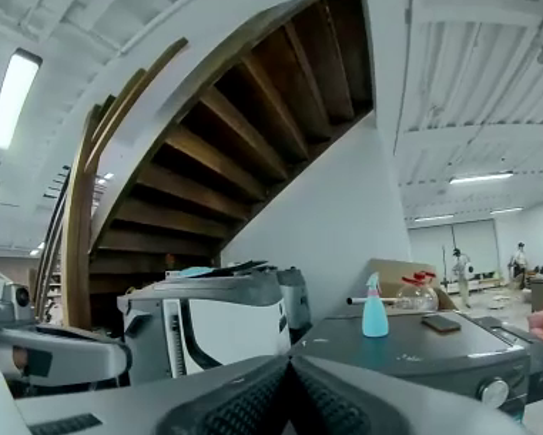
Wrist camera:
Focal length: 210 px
nearer of the point at <128, 234> and the point at <183, 91>:
point at <183, 91>
measured distance the point at <438, 188> to the point at <406, 130> (feet):
7.2
the point at <438, 188> depth value (feet):
11.8
depth gap the point at <329, 144> vs the point at <151, 348> (feet):
4.2
